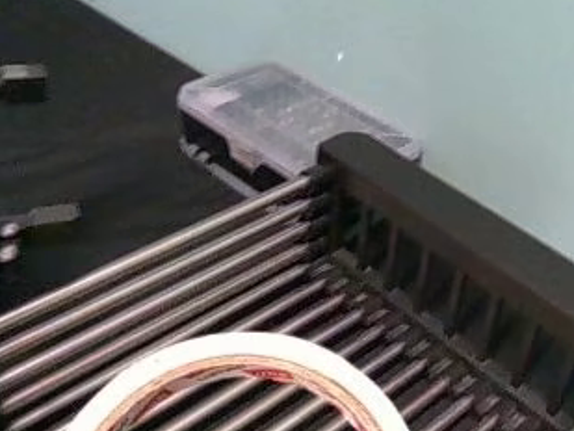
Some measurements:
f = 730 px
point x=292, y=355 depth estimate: 0.187 m.
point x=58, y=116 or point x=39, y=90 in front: Point x=39, y=90.
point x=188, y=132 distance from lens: 0.545 m.
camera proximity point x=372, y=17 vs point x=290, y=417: Point x=290, y=417.
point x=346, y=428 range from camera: 0.354 m.
